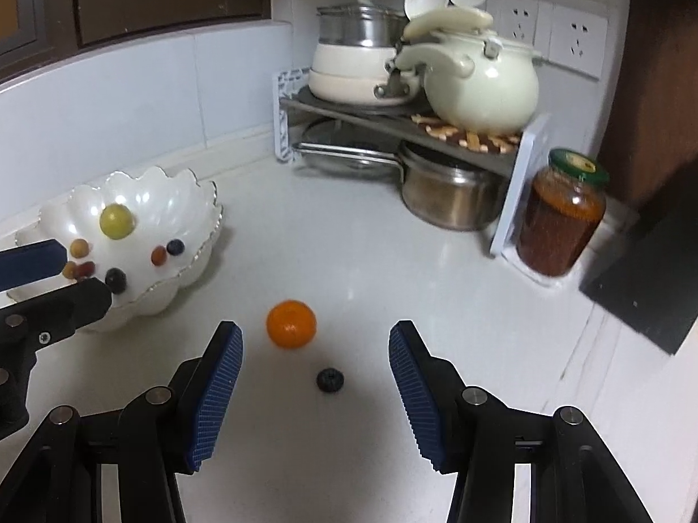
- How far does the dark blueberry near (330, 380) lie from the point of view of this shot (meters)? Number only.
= 0.26
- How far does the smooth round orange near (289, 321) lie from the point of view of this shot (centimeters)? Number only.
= 29
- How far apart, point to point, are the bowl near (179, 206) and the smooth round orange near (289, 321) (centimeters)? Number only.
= 24
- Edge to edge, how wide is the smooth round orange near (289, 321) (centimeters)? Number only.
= 4
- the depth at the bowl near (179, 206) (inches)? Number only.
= 17
